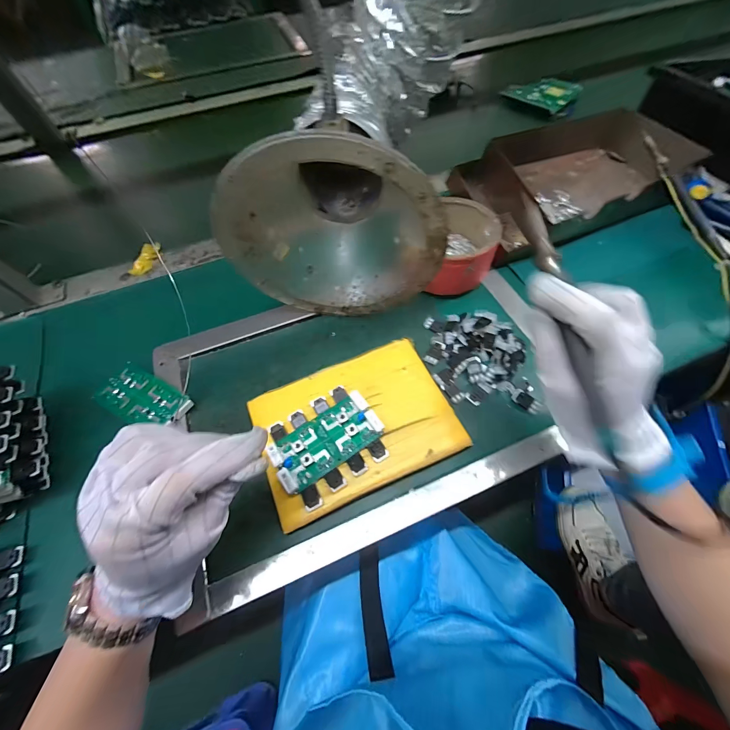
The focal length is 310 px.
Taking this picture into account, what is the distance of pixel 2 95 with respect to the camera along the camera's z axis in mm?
552

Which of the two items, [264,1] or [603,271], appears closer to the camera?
[603,271]

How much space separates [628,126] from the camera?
0.493 m

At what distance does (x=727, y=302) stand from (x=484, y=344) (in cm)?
29.2

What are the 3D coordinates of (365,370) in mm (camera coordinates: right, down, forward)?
(0, 6, 350)

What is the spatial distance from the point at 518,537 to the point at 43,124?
144.3cm

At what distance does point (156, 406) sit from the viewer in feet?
1.111

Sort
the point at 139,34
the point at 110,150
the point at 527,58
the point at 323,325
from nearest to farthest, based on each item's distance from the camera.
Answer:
the point at 323,325 → the point at 110,150 → the point at 139,34 → the point at 527,58

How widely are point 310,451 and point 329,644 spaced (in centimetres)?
23.9

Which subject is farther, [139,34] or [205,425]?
[139,34]

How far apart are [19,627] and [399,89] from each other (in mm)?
594

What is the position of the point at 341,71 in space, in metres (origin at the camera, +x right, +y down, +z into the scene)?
(-0.025, -0.311, 0.331)

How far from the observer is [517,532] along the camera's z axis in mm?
873

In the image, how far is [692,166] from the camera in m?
0.454

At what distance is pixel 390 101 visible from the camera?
0.327 metres

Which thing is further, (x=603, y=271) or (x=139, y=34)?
(x=139, y=34)

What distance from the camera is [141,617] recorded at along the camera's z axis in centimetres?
20.0

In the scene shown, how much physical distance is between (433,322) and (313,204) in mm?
207

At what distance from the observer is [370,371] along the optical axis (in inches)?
13.76

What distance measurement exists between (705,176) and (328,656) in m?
0.809

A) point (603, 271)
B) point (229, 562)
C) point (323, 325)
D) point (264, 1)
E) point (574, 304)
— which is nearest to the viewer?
point (574, 304)

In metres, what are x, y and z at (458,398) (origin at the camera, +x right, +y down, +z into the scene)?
(0.103, 0.037, 0.347)

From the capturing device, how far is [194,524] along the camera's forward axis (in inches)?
7.49
